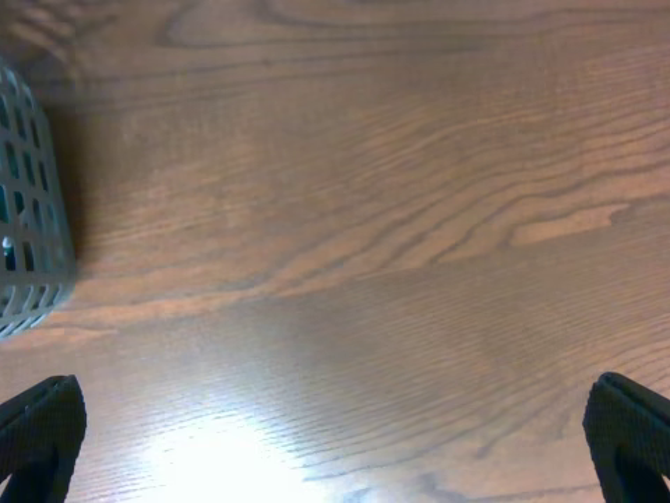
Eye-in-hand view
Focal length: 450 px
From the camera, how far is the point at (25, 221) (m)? Maybe 0.318 m.
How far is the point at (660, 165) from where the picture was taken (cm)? Looks like 43.5 cm.
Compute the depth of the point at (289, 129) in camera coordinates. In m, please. The depth is 0.421 m.
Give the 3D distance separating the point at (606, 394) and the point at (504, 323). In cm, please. Looks like 35.2 cm.
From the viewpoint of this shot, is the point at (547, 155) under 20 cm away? no
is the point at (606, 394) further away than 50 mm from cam yes
